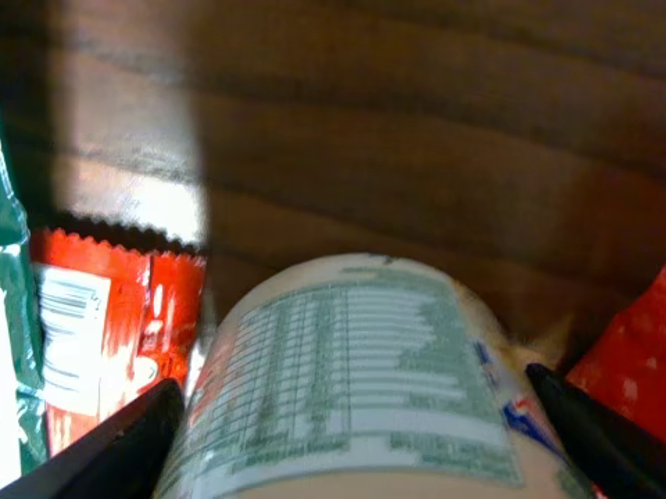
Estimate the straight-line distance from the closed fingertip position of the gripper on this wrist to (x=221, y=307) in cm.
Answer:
3.5

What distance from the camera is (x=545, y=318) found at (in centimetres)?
10.1

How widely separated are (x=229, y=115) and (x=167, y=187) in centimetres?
1.9

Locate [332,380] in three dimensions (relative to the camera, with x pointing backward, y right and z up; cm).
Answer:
(-6.2, 0.0, -1.8)

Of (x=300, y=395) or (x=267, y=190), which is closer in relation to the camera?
(x=300, y=395)

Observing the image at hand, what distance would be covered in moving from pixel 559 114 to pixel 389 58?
33mm

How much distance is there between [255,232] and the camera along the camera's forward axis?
0.302 ft

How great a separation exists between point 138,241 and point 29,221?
21 millimetres

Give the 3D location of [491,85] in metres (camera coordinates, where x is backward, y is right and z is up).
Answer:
(-0.078, 0.028, 0.029)

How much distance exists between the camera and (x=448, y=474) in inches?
1.96

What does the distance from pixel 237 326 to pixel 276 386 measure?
26 mm

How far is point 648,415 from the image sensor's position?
0.078m

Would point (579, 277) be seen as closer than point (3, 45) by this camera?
No

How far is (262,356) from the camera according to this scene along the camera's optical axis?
0.235ft

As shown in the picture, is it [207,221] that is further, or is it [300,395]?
[207,221]

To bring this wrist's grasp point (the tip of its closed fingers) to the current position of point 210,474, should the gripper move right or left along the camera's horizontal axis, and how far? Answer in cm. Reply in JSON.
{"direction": "left", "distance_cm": 1.7}

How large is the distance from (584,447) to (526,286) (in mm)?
36

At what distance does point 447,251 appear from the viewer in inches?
3.68

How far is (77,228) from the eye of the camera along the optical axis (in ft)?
0.302

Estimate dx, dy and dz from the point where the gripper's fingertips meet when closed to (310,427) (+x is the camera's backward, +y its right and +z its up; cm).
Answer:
(3.9, -0.4, 1.2)

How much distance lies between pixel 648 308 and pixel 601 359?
18mm

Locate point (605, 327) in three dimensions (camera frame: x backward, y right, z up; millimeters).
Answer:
(-102, 63, -18)

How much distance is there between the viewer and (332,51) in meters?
0.076

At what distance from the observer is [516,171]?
0.280 feet
